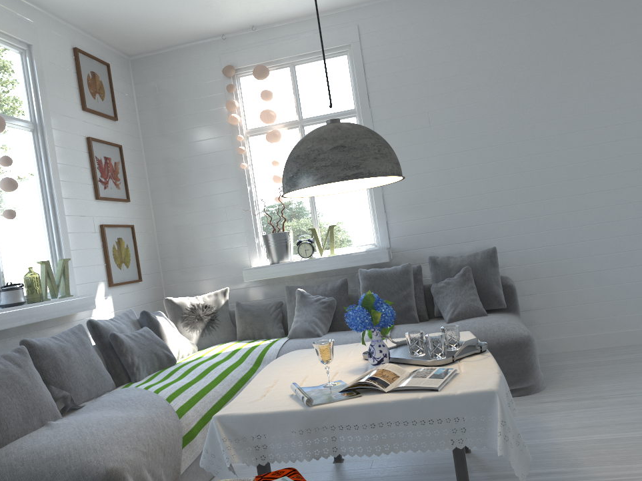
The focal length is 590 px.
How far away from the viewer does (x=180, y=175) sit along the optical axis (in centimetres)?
641

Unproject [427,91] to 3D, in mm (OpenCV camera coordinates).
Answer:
(1054, -1471, 5860)

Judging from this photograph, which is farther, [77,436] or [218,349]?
[218,349]

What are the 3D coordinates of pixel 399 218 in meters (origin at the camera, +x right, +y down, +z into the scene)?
(0.78, -0.22, 5.94)

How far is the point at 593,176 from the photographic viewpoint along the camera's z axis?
5560 millimetres

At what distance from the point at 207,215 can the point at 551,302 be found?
360 centimetres

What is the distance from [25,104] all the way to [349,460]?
12.3ft

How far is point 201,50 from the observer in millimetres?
6336

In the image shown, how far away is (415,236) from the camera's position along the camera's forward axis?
5.91 metres

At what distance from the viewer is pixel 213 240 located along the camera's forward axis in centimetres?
635

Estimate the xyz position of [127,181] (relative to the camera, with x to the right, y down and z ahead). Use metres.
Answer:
(-1.98, -0.60, 6.08)

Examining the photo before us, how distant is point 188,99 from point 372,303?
14.3ft

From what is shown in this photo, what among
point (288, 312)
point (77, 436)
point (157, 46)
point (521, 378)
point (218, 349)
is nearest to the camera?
point (77, 436)

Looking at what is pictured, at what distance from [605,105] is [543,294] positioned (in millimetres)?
1861

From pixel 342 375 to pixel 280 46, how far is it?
170 inches

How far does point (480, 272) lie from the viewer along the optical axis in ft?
17.4

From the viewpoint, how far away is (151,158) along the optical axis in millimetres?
6479

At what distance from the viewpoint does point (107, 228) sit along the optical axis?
553cm

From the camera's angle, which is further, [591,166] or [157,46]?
[157,46]

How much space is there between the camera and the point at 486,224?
18.9 ft

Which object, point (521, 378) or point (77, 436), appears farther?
point (521, 378)

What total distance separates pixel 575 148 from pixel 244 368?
12.1 ft

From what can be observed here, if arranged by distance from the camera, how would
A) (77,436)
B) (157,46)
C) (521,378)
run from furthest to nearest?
(157,46), (521,378), (77,436)
